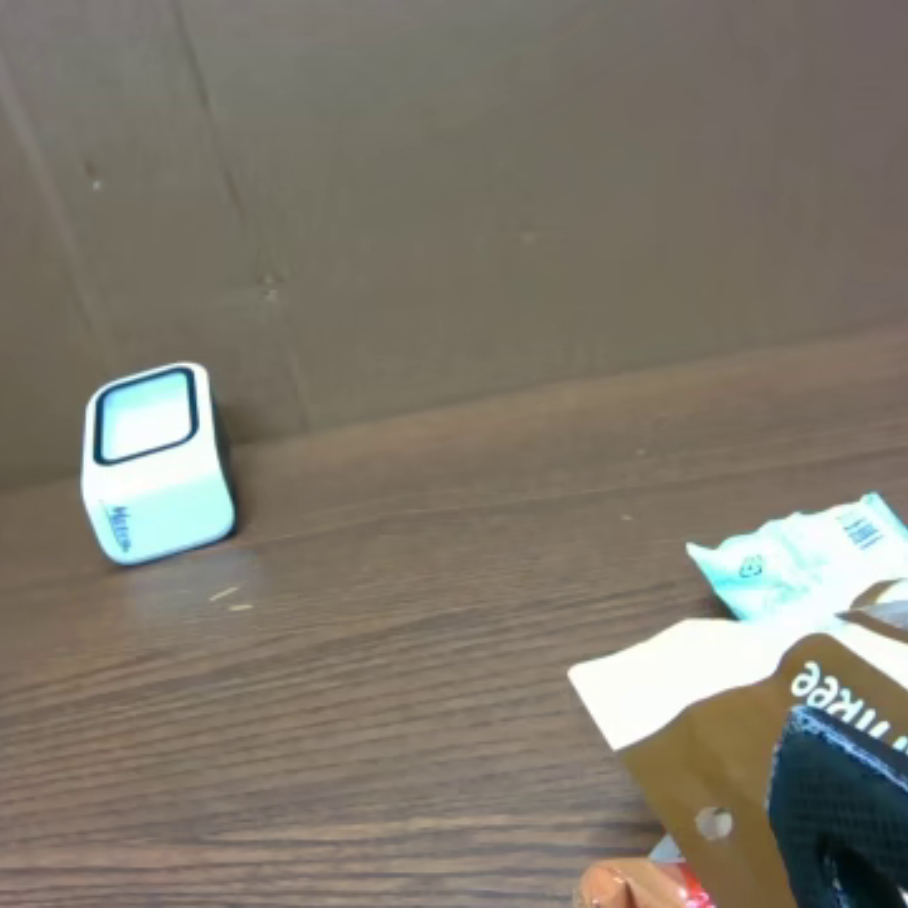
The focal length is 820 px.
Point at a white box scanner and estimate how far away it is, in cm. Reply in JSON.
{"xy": [157, 488], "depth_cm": 52.2}
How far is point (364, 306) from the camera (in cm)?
62.2
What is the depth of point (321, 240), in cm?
60.3
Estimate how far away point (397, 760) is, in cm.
33.4
